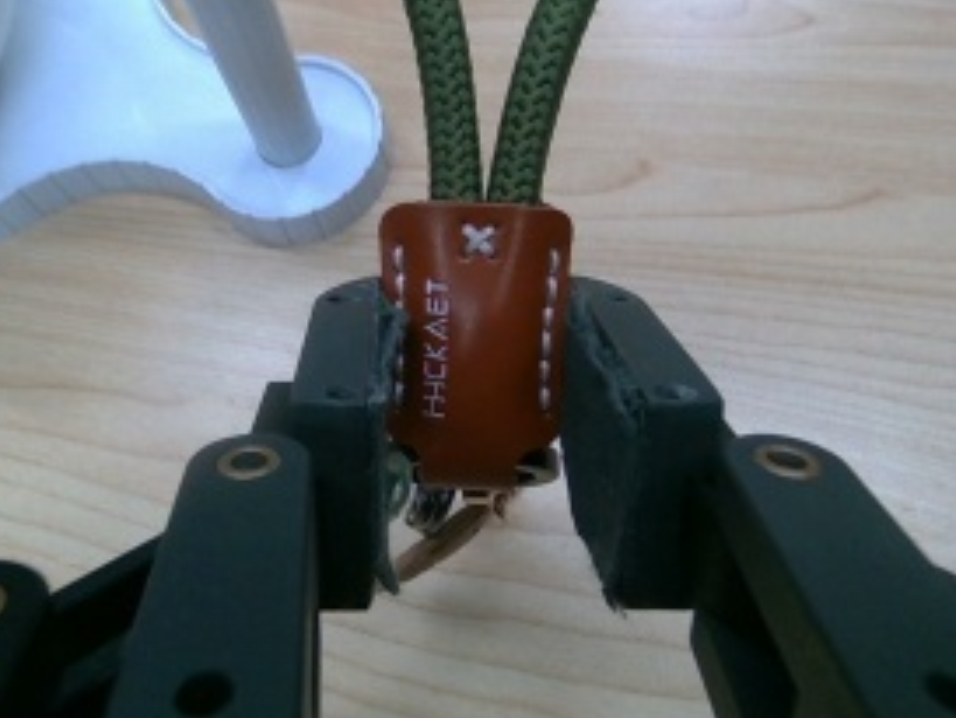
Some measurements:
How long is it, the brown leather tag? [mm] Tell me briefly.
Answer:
About 31 mm, I think.
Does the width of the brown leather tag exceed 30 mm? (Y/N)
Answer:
N
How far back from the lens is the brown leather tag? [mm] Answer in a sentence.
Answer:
It's roughly 80 mm from the lens.
